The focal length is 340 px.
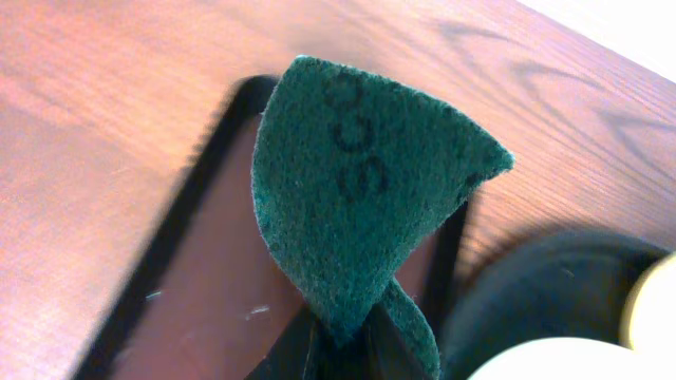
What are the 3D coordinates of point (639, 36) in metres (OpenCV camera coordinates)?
(0.315, -0.163, 0.358)

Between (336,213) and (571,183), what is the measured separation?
332 mm

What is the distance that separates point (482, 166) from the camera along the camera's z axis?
7.4 centimetres

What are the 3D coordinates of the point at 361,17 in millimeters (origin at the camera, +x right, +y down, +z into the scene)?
(20, -168, 331)

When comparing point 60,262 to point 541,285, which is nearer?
point 60,262

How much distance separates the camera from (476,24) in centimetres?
35.9

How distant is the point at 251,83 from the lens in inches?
11.04

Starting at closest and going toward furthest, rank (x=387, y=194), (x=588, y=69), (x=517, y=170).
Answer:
(x=387, y=194) < (x=517, y=170) < (x=588, y=69)

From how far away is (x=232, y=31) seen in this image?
29.7 cm

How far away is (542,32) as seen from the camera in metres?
0.38

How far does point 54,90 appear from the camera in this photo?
251mm

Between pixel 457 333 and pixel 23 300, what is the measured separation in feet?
0.94

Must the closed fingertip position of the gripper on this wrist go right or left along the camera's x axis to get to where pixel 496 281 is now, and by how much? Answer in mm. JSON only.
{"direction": "right", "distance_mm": 122}

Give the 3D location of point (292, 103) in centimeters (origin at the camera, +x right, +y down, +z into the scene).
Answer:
(-1.1, -1.9, 7.6)

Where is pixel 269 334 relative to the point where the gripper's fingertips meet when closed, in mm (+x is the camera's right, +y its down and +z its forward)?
(-47, 62, 134)

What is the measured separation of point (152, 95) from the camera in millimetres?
264

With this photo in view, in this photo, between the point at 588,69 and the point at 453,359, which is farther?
the point at 588,69

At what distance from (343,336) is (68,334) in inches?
8.71

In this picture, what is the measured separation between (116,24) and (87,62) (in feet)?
0.14

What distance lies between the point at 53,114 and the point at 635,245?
0.47m

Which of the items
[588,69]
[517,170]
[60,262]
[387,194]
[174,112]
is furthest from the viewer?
[588,69]

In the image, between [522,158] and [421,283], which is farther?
[522,158]

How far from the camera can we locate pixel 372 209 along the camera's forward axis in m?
0.07

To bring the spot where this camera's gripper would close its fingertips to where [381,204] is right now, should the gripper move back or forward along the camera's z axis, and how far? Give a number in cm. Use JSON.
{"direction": "back", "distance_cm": 2.2}

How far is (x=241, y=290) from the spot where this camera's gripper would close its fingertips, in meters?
0.16

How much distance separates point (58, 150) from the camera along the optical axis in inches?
9.39

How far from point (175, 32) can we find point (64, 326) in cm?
23.2
